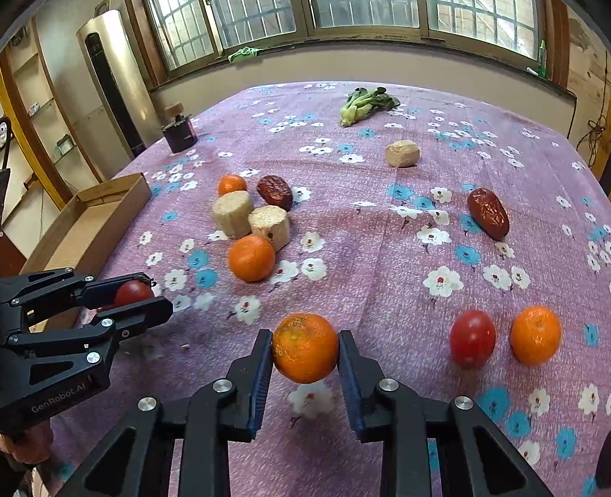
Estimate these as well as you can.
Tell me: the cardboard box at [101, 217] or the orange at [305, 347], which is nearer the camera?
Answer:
orange
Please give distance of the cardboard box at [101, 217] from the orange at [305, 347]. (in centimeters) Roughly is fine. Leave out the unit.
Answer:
41
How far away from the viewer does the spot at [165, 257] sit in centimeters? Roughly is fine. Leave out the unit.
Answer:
22
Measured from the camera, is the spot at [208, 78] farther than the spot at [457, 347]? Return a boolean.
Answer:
True
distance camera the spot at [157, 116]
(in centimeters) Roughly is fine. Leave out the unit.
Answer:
173
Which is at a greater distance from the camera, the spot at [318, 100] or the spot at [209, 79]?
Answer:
spot at [209, 79]
